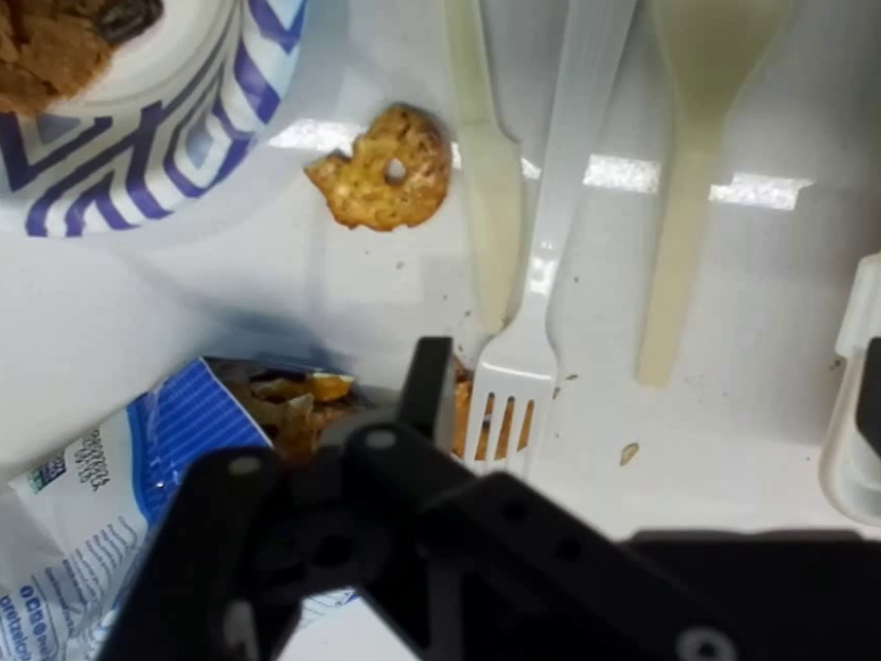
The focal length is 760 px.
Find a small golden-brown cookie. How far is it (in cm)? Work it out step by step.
Pixel: (380, 185)
Opposite edges: (334, 217), (442, 138)
Apparent size = √((442 − 334)² + (217 − 138)²) = 134 px
Real size ≈ 4.1 cm
Depth = focal length × real size ÷ apparent size = 760 × 4.1 ÷ 134 = 23.3 cm
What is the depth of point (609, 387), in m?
0.254
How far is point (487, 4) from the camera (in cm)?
20.1
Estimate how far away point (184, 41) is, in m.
0.208
